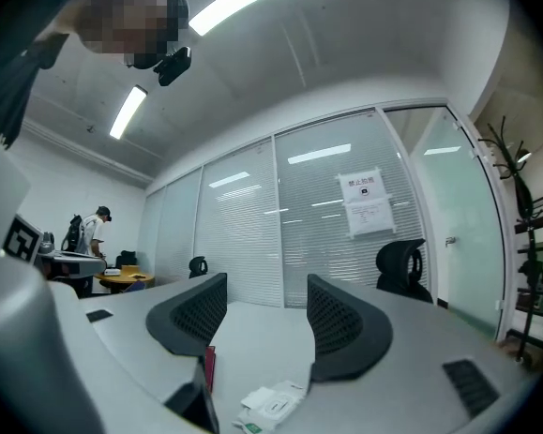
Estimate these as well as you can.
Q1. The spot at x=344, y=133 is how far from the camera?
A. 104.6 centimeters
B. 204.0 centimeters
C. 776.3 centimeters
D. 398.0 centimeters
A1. A.

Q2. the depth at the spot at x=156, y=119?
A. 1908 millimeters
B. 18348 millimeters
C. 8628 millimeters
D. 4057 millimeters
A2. A.

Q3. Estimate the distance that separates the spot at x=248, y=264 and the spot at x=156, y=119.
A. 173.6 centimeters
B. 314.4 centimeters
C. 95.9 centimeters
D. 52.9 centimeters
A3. B.

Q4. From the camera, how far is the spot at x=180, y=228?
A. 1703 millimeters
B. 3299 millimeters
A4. A.

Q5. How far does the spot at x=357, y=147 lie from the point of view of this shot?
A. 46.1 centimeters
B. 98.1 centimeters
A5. B.

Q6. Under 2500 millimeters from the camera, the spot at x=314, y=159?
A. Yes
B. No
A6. A.

